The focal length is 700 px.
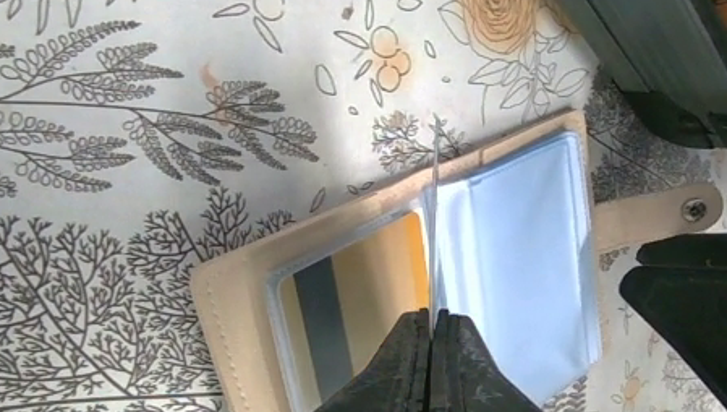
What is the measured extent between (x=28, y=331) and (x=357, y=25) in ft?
0.357

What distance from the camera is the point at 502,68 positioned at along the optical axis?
0.753 feet

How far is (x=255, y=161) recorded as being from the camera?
0.588 feet

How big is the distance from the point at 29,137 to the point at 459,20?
0.407ft

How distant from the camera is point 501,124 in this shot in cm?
23.3

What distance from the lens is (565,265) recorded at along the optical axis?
10.10 inches

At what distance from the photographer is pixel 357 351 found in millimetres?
197

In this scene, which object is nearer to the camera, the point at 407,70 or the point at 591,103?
the point at 407,70

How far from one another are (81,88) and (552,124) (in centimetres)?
15.9

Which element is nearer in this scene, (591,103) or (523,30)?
(523,30)

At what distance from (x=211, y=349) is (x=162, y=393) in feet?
0.049

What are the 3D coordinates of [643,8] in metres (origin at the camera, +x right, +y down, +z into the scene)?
(0.085, -0.060, 0.205)

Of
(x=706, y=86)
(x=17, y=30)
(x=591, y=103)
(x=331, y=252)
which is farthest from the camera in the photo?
(x=591, y=103)

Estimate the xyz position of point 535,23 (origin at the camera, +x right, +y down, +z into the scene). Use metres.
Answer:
(0.059, -0.062, 0.236)

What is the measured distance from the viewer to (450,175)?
22.0 centimetres

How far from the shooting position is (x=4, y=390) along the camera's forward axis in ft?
0.496

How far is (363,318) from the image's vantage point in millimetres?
198

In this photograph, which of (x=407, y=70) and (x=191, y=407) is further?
(x=407, y=70)

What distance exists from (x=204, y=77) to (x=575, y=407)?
0.688 feet

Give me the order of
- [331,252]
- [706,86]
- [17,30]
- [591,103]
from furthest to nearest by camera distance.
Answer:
1. [591,103]
2. [706,86]
3. [331,252]
4. [17,30]

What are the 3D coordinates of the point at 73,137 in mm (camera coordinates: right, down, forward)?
(-59, -14, 153)

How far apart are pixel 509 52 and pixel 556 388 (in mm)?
129

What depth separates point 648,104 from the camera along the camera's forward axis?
9.99 inches
